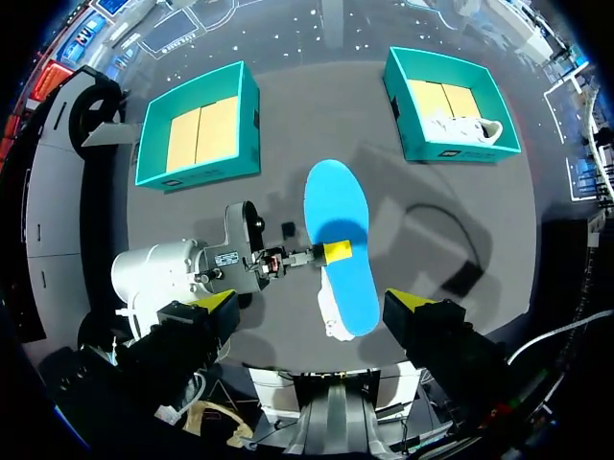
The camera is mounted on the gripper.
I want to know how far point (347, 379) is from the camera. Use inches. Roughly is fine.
The depth is 29in.
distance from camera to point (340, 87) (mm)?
Roughly 513mm from the viewpoint.
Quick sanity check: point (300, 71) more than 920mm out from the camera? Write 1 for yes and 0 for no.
0
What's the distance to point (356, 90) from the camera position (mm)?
508mm or so.
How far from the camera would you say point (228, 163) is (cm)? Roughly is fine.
The camera is 43cm from point (228, 163).
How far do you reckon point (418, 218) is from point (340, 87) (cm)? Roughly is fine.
It's about 44cm.
